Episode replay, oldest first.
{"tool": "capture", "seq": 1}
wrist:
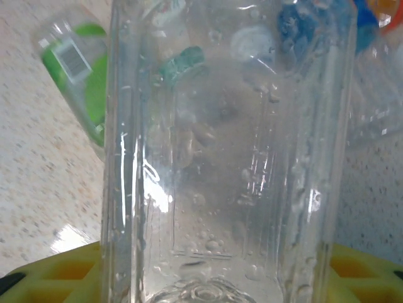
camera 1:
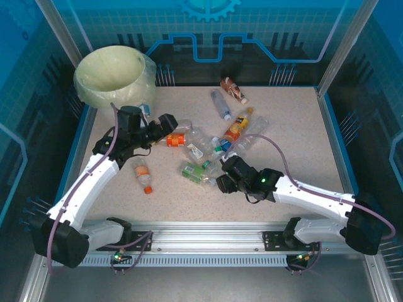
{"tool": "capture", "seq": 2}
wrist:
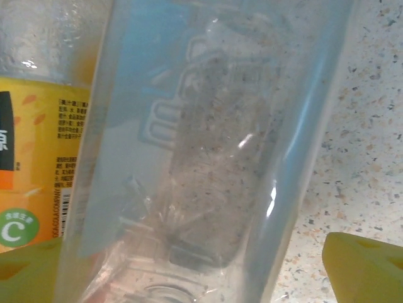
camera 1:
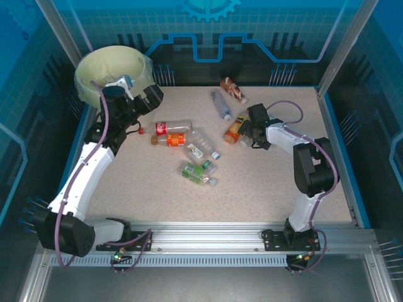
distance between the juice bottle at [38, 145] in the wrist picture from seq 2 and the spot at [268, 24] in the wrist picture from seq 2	5in
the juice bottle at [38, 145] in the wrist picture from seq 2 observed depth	4in
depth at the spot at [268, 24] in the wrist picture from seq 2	5in
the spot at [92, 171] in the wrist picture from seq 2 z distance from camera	6in
